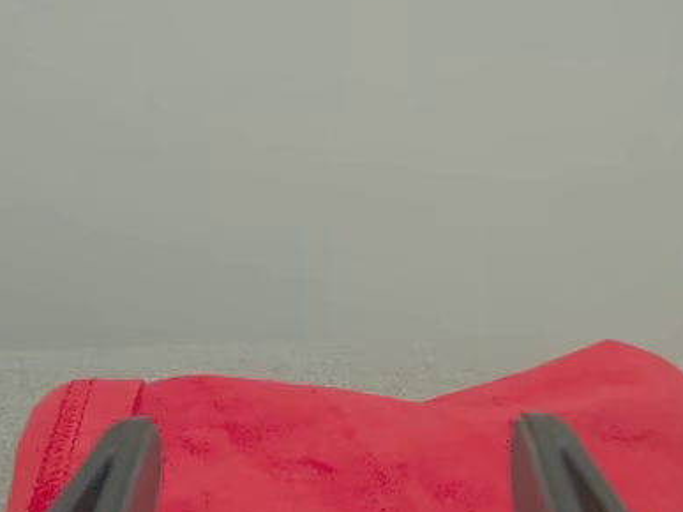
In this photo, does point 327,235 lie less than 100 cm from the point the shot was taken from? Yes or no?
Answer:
Yes
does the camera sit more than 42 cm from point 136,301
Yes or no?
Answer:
Yes
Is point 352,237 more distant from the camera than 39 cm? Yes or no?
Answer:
Yes
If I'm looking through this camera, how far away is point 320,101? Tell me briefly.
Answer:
Point 320,101 appears at a camera distance of 65 cm.
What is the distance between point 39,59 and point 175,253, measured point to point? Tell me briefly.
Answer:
The direct distance between point 39,59 and point 175,253 works out to 16 cm.
